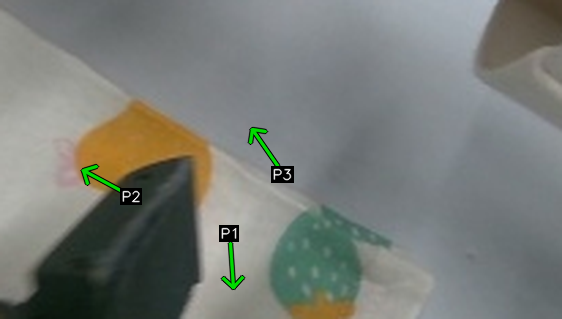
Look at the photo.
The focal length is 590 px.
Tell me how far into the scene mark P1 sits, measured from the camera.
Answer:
5.5 inches
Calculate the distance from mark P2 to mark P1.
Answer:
1.7 inches
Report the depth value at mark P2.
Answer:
5.6 inches
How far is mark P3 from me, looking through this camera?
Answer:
6.5 inches
